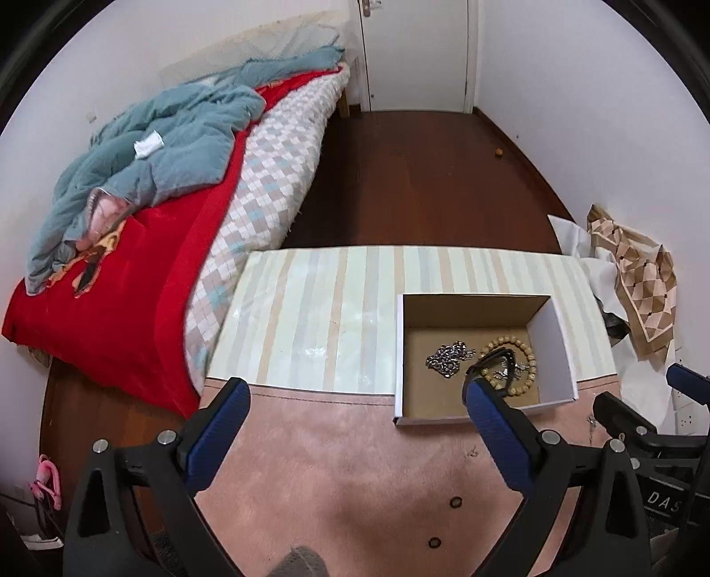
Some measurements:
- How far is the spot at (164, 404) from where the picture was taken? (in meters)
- Close to 0.410 m.
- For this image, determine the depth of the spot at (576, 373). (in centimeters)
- The depth is 26.1 cm.
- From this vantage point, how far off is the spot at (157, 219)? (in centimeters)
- About 42.7 cm from the camera.
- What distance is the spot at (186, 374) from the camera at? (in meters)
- That's 0.311 m.
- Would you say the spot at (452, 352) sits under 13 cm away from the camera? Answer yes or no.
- no
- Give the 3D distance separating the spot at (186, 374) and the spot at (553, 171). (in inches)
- About 62.0 in.
